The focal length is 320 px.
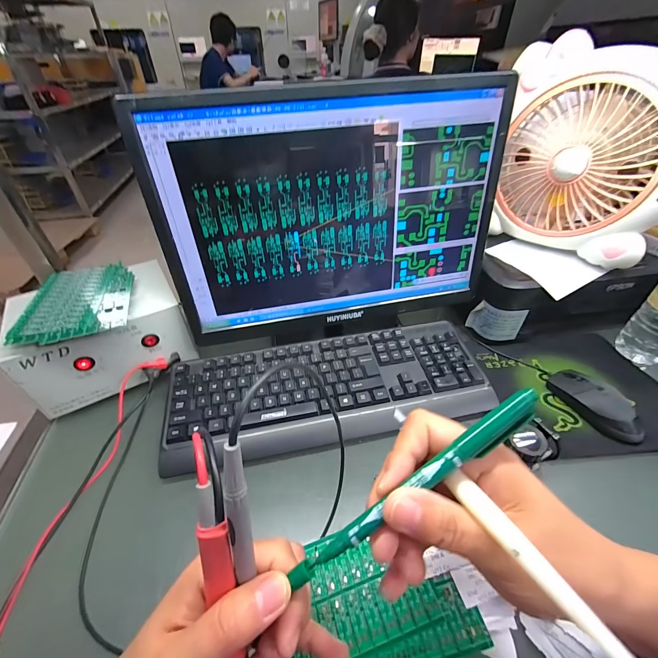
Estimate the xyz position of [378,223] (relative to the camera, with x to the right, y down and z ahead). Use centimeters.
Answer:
(6.6, -14.1, 42.7)

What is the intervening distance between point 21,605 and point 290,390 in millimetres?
318

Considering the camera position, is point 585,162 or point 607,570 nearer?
point 607,570

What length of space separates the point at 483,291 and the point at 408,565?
439 mm

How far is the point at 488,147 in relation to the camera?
0.406m

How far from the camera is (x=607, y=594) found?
0.144 m

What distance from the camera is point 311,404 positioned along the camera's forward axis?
0.419 metres

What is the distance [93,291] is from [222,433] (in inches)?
10.07

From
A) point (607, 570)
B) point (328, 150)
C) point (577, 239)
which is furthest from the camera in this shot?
point (328, 150)

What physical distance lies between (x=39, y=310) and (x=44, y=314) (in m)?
0.015

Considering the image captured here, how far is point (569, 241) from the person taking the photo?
48.4cm

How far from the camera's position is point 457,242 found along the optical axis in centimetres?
46.6

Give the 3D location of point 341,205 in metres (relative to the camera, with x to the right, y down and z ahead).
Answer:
(0.016, -0.157, 0.404)

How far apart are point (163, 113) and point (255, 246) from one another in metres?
0.159

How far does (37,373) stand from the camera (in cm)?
39.0

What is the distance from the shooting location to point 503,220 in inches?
20.91

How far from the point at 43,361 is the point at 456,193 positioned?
56.1cm

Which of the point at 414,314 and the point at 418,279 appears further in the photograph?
the point at 414,314

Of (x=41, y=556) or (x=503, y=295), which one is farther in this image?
(x=503, y=295)

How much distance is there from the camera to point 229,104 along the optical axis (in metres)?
0.328

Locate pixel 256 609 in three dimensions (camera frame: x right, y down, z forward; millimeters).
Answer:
(-32, 124, 142)

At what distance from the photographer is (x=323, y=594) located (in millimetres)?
222

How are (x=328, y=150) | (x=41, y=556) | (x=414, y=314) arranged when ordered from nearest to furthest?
(x=41, y=556) → (x=414, y=314) → (x=328, y=150)
